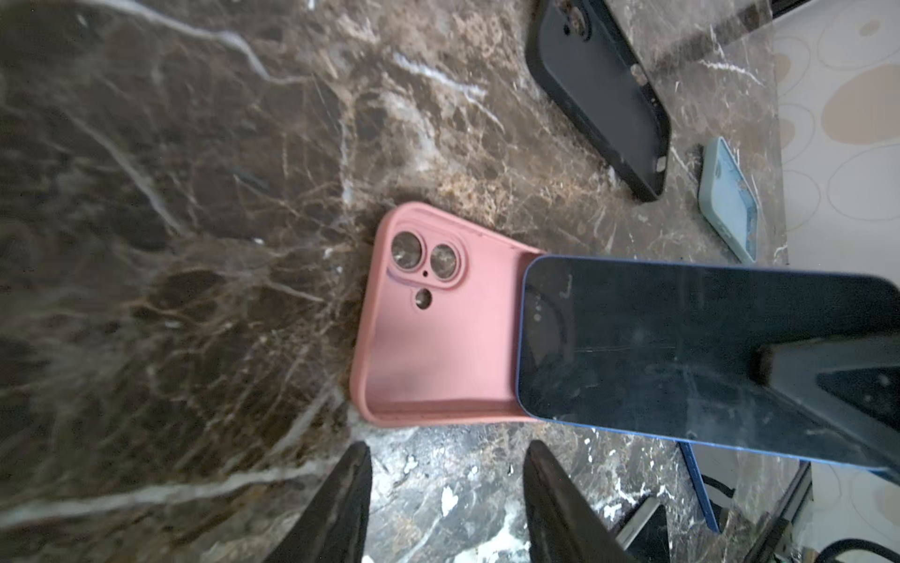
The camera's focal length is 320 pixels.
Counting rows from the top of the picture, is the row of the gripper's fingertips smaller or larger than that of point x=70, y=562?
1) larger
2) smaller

2) smaller

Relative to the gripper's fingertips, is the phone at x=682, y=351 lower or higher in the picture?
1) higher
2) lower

1) higher

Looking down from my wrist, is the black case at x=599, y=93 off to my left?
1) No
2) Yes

1) No

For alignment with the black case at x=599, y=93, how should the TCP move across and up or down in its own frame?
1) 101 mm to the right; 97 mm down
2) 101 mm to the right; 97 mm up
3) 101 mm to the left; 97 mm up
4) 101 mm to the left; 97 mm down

2) 101 mm to the right; 97 mm up

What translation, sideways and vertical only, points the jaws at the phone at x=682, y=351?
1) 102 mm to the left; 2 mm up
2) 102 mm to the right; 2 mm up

2) 102 mm to the right; 2 mm up

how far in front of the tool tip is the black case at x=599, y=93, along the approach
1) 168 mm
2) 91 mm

1) 168 mm

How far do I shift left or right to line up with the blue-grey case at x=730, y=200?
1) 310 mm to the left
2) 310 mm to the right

2) 310 mm to the right

